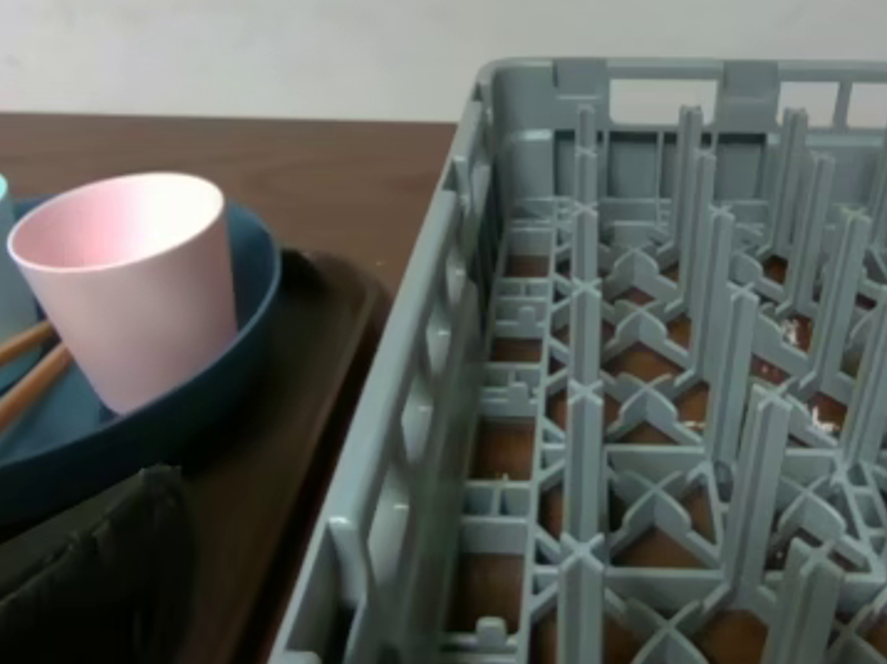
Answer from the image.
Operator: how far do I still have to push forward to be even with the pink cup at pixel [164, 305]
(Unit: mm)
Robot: 187 millimetres.
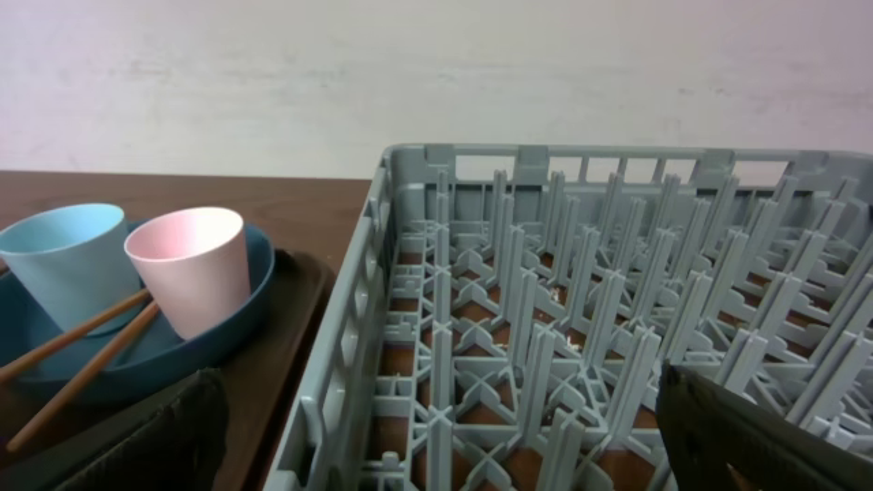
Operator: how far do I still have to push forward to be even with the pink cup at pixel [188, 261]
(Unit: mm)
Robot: 180 millimetres.
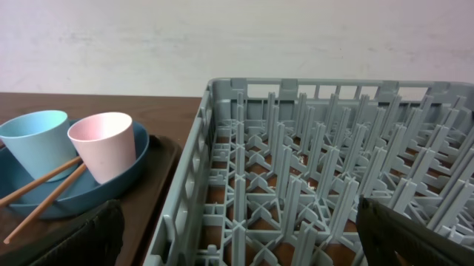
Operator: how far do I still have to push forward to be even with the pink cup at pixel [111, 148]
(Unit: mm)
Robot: 184 millimetres.
